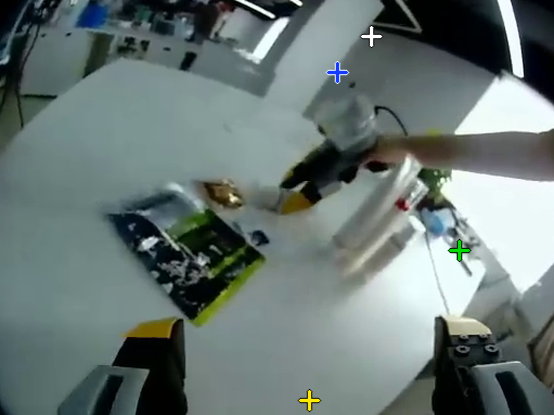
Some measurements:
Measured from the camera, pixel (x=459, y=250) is 905 mm away.
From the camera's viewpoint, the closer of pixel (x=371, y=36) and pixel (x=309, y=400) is pixel (x=309, y=400).
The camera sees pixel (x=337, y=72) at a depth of 2998 mm.
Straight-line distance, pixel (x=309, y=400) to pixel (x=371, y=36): 3958 mm.
